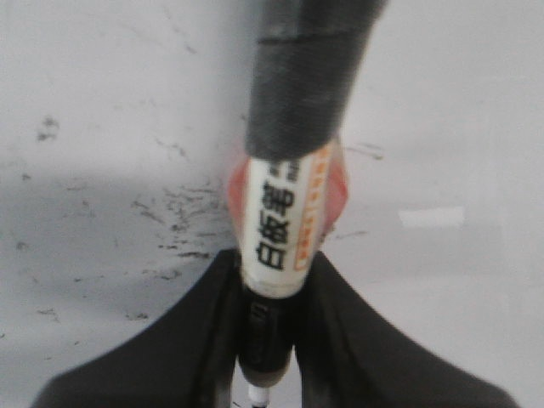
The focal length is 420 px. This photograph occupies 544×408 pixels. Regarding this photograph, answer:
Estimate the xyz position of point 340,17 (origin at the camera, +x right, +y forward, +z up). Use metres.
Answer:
(0.011, 0.067, 0.027)

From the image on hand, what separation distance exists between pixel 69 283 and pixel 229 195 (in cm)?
6.0

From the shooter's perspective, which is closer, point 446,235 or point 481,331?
point 446,235

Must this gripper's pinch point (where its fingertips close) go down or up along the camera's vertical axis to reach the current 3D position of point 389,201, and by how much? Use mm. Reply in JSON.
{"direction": "up", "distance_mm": 29}

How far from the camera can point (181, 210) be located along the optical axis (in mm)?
113

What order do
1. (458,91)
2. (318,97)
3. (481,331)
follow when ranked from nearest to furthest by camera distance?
(318,97) → (458,91) → (481,331)

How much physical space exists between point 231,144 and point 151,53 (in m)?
0.027

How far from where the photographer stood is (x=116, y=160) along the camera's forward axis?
10.4 cm

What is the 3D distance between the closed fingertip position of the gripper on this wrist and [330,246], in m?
0.024

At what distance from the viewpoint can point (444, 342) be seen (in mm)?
143

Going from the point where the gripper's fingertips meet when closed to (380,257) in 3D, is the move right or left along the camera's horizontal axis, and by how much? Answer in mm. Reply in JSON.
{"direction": "right", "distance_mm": 32}

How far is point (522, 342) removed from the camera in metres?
0.143

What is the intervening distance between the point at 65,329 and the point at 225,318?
0.074 m

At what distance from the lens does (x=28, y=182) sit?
108 mm

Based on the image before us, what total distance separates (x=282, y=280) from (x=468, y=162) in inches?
2.17

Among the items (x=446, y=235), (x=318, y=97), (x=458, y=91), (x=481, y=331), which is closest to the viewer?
(x=318, y=97)

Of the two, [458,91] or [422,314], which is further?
[422,314]

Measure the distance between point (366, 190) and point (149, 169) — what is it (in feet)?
0.185

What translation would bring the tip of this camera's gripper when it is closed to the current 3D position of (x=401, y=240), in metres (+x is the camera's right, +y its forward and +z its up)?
(0.037, 0.003, 0.018)

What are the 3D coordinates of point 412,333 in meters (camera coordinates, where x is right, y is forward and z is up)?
(0.024, 0.073, -0.025)

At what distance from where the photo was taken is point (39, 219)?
11.4 centimetres

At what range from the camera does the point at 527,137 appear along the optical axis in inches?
3.98

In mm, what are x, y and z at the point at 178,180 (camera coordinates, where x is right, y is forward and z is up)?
(-24, 108, 2)

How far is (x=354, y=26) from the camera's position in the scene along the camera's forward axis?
0.226 ft

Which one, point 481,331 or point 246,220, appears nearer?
point 246,220

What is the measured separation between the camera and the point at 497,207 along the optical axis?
0.113 meters
